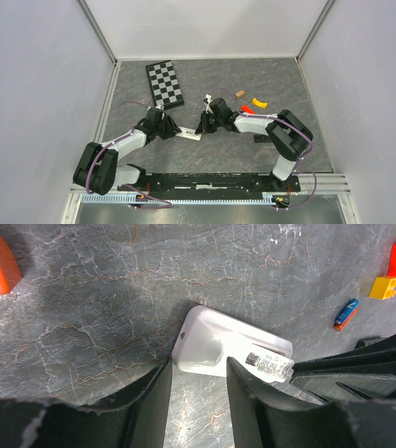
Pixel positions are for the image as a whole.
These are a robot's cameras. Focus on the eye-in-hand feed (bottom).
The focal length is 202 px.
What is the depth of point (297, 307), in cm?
22.0
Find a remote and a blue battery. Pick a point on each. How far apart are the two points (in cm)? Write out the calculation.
Remote: pixel (210, 340), depth ≈ 14.3 cm
Blue battery: pixel (346, 315), depth ≈ 28.1 cm
Difference in the image plane ≈ 20.0 cm
Depth difference = 28.1 - 14.3 = 13.8 cm
Total distance = sqrt(difference in the image plane^2 + depth difference^2) = sqrt(20.0^2 + 13.8^2) = 24.3 cm
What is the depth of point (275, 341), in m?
0.18
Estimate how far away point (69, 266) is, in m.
0.10
